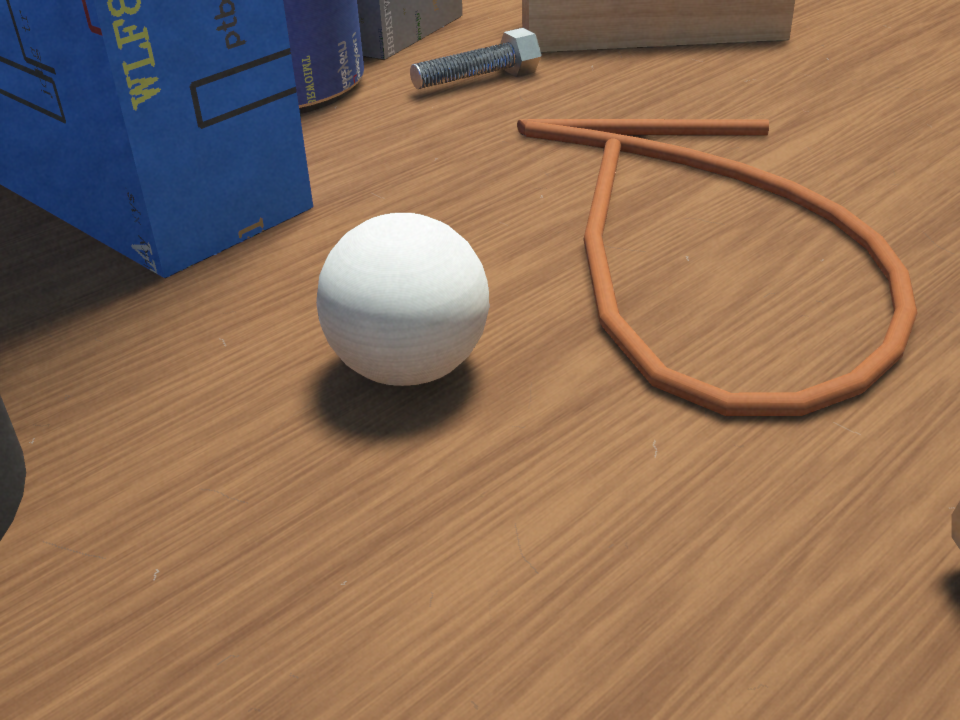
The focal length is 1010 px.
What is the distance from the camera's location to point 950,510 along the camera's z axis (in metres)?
0.201

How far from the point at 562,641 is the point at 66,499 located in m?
0.109

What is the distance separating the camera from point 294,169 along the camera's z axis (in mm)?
305

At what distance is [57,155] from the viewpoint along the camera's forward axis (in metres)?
0.295

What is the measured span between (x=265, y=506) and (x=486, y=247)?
0.115 m

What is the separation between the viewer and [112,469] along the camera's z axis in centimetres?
22.0

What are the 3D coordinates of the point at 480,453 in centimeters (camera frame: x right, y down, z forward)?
(0.0, 2.0, 22.0)

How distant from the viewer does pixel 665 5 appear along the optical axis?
0.416 m

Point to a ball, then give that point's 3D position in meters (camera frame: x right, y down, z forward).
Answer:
(402, 299), at (-0.016, -0.013, 0.214)

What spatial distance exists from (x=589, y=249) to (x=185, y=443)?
0.121 m

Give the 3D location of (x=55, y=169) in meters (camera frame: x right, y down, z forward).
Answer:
(-0.126, -0.057, 0.301)

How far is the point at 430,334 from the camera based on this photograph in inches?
8.56

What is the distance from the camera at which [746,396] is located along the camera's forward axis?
22.4 cm

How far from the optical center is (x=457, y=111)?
0.377 meters

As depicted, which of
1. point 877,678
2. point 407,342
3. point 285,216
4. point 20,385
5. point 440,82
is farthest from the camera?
point 440,82

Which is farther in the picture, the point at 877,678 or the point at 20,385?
the point at 20,385

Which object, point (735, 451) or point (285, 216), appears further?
point (285, 216)

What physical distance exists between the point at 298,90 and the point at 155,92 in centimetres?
11.6
